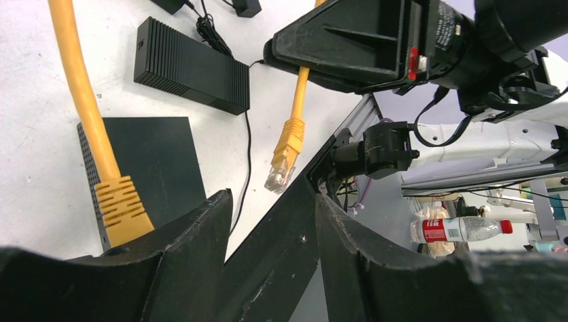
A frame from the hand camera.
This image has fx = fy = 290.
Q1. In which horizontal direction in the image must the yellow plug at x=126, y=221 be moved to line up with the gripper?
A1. right

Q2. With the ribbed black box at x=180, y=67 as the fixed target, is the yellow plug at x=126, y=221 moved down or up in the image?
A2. up

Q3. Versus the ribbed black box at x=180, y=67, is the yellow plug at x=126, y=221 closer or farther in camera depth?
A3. closer

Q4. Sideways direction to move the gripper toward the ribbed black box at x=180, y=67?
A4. left

